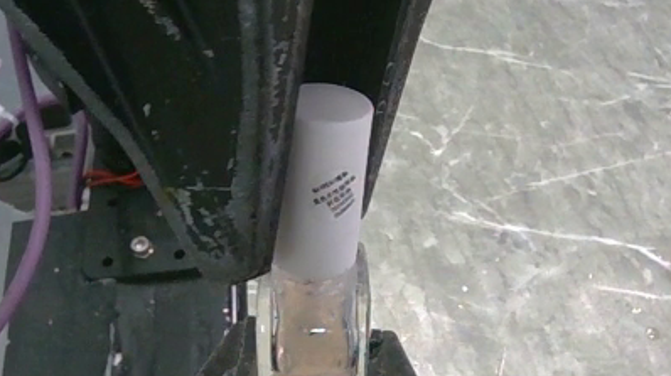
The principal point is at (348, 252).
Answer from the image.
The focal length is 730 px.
Operator: Suppose the camera sits at the origin with axes x right, y down, z forward. Where, in centimeters, is the small bottle?
Robot: (-0.6, 0.8, 12.4)
